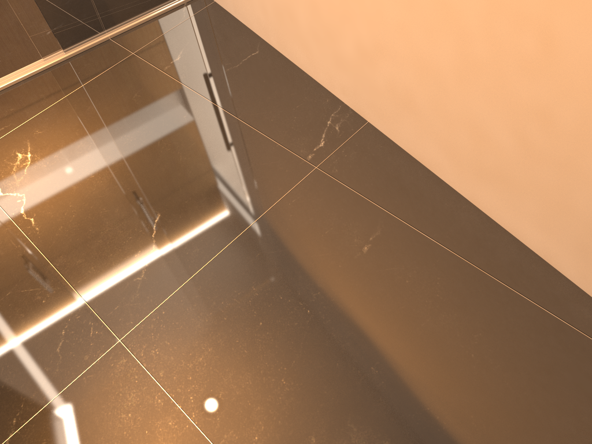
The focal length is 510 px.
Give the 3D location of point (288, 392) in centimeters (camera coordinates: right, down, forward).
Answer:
(-2, 53, 158)

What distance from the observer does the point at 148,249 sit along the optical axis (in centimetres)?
197

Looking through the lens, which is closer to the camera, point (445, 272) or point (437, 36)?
point (437, 36)

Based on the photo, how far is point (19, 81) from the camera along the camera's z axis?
2714mm

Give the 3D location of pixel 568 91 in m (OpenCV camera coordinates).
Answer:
(0.69, -0.33, 1.30)

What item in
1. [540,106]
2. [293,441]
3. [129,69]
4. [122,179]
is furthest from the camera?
[129,69]

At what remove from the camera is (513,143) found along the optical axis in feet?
5.14

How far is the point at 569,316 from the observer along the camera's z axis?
1620 millimetres

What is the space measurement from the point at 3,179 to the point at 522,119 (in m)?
2.13

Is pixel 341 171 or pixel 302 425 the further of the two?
pixel 341 171

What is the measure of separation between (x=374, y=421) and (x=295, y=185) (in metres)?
0.96

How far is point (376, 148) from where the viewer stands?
2139mm

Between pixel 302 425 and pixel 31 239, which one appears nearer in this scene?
pixel 302 425

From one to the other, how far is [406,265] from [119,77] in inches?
70.3

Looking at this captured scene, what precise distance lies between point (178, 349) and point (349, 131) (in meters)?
1.15

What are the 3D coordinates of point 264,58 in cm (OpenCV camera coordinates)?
(-16, -83, 259)

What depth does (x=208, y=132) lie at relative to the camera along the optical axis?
232 cm

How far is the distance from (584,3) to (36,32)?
8.34 feet

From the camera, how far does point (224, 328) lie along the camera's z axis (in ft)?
5.69

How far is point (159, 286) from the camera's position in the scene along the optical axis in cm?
186

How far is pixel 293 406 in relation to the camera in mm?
1554

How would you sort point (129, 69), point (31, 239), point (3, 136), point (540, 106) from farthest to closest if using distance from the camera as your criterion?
point (129, 69)
point (3, 136)
point (31, 239)
point (540, 106)

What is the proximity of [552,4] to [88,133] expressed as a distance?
78.0 inches
